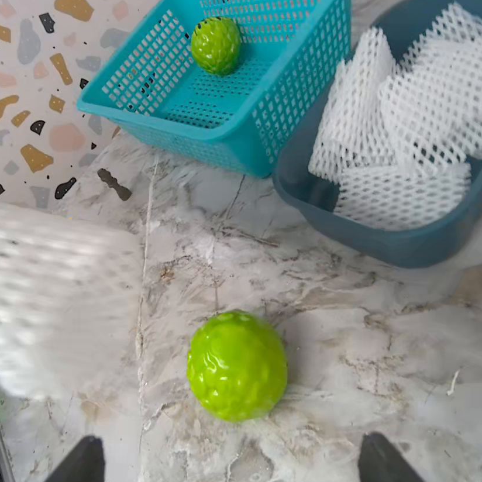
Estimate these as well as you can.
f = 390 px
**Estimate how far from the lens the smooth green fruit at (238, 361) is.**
It's 26.5 cm away.

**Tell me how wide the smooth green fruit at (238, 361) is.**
About 7.0 cm across.

